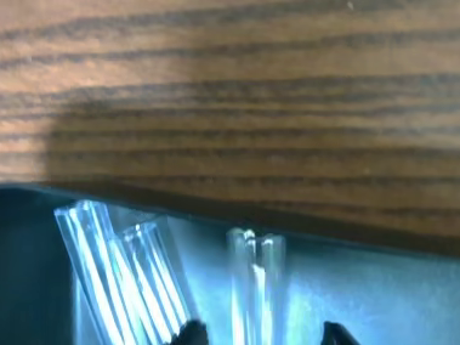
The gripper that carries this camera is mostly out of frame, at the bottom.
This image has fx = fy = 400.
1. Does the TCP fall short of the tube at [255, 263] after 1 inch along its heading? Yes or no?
yes
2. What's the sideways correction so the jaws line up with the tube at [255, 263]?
left by 0.3 inches
